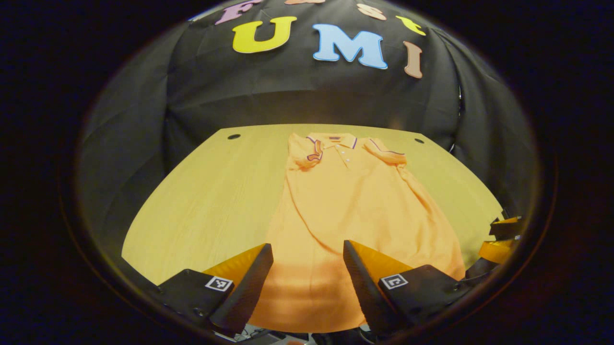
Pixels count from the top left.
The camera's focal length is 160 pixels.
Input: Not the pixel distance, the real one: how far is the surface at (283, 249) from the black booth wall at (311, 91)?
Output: Around 74.1 centimetres.
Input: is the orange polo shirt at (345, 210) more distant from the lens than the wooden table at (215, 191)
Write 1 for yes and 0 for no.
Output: 0
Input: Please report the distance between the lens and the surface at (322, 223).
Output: Around 25.0 centimetres.
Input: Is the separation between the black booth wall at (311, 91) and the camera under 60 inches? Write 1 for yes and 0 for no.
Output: 1
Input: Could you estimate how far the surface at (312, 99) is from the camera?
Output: Around 67.0 centimetres.
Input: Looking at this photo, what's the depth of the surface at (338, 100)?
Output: Around 67.0 centimetres.
